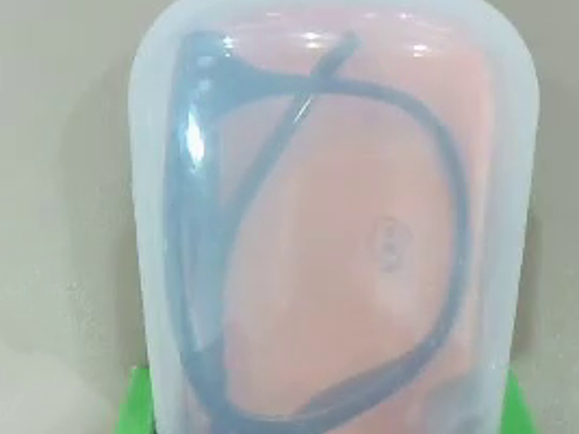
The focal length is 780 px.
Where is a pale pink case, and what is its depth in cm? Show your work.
Location: (328, 307)
Endpoints: (148, 329), (512, 329)
Span in the image = 512 - 148 = 364 px
Physical span: about 5.5 cm
Distance = focal length * physical span / span in the image = 780 * 5.5 / 364 = 11.8 cm
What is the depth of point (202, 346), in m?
0.113
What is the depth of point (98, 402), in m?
0.153
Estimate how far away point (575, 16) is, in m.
0.134
